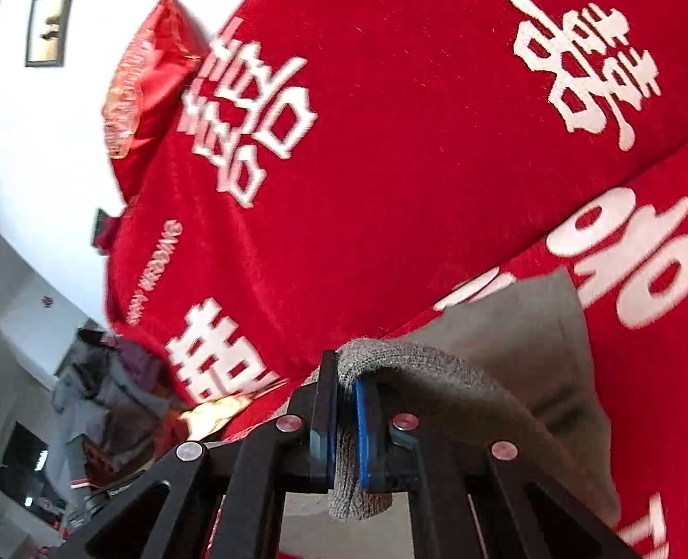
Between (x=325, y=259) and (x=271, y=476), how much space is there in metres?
0.392

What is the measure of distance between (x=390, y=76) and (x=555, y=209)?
0.794 feet

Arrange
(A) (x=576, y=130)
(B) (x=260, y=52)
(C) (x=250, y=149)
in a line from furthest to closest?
(C) (x=250, y=149)
(B) (x=260, y=52)
(A) (x=576, y=130)

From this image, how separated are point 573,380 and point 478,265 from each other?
212 mm

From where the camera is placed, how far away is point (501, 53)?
24.5 centimetres

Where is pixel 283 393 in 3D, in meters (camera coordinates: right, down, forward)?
(-0.137, 0.256, 0.683)

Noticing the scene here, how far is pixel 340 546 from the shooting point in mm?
238

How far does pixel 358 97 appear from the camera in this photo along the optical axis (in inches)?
13.04

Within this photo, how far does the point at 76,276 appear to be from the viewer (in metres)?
1.236

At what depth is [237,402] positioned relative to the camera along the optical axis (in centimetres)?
75.9

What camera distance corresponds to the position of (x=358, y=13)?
0.280m

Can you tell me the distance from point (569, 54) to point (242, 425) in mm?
910

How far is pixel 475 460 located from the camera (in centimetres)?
6.6

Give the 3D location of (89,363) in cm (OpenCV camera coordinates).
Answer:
(-82.2, 27.3, 77.4)

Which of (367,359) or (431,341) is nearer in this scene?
(367,359)

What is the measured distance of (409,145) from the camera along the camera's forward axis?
33.2 cm

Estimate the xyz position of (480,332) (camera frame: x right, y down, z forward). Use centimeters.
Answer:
(15.3, 5.9, 33.4)

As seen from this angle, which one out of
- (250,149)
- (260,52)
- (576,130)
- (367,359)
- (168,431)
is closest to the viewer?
(367,359)

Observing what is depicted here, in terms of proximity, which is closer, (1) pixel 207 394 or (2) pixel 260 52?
(2) pixel 260 52

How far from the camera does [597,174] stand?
0.269 metres

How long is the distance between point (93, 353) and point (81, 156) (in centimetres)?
69.1

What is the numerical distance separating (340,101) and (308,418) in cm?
36.0
